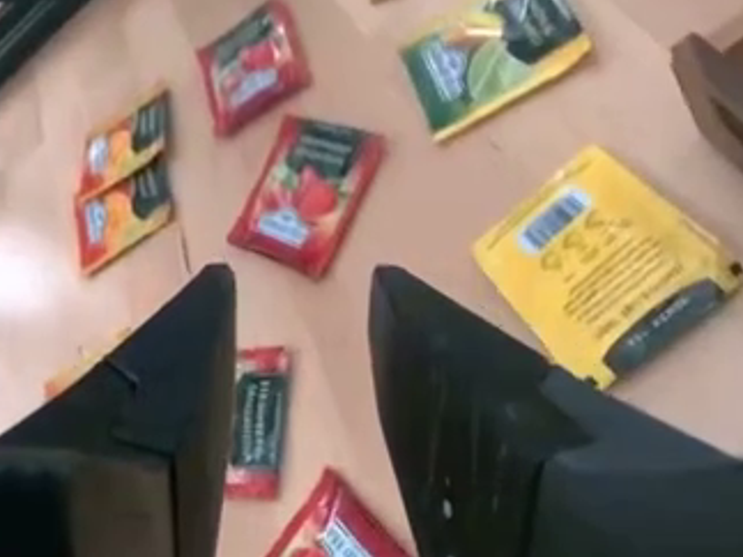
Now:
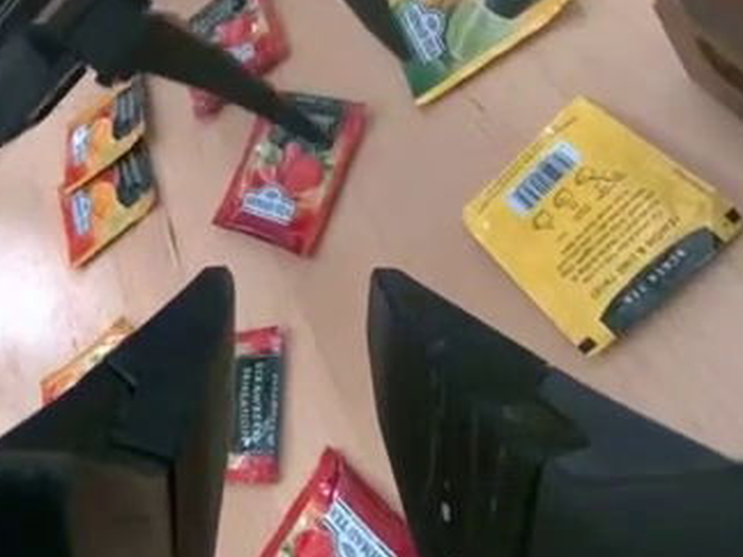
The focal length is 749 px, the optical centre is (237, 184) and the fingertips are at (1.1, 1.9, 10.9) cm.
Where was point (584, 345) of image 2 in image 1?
[586, 381]
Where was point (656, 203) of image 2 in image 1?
[662, 252]
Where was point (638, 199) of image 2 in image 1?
[645, 246]
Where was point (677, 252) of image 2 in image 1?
[680, 300]
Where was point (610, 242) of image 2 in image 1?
[616, 286]
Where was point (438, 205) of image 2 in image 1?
[449, 239]
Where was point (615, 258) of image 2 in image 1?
[619, 302]
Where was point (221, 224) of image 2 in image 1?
[235, 243]
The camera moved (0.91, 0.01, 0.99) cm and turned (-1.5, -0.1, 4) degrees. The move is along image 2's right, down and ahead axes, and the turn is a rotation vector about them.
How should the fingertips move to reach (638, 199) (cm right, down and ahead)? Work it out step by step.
In image 1: (645, 246)
Lens distortion: small
Corrected for the turn = (645, 246) rotated by (1.5, 0.1, -4) degrees = (649, 198)
Disparity in x = 649 - 638 = 11 px
Pixels from centre = 649 - 237 = 412 px
Depth = (focal length * move right - pixels from centre * move ahead) / disparity = (749 * 0.91 - 412 * 0.99) / 11 = (681.59 - 407.88) / 11 = 273.71 / 11 = 24.9 cm
Right of the camera = (x - centre x) * depth / focal length = (638 - 237) * 24.9 / 749 = 13.3 cm
Down from the camera = (y - centre y) * depth / focal length = (199 - 184) * 24.9 / 749 = 0.5 cm
From the fingertips = (right, down, depth) - fingertips = (13.3, 0.5, 24.9) - (1.1, 1.9, 10.9) = (12.2, -1.4, 14.0) cm
If I closed now, would that point be between the fingertips? no
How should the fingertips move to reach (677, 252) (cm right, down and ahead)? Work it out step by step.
In image 1: (680, 300)
Lens distortion: small
Corrected for the turn = (680, 300) rotated by (1.5, 0.1, -4) degrees = (687, 249)
Disparity in x = 687 - 677 = 10 px
Pixels from centre = 687 - 237 = 450 px
Depth = (focal length * move right - pixels from centre * move ahead) / disparity = (749 * 0.91 - 450 * 0.99) / 10 = (681.59 - 445.5) / 10 = 236.09 / 10 = 23.6 cm
Right of the camera = (x - centre x) * depth / focal length = (677 - 237) * 23.6 / 749 = 13.9 cm
Down from the camera = (y - centre y) * depth / focal length = (252 - 184) * 23.6 / 749 = 2.1 cm
From the fingertips = (right, down, depth) - fingertips = (13.9, 2.1, 23.6) - (1.1, 1.9, 10.9) = (12.8, 0.2, 12.7) cm
If I closed now, would that point be between the fingertips? no
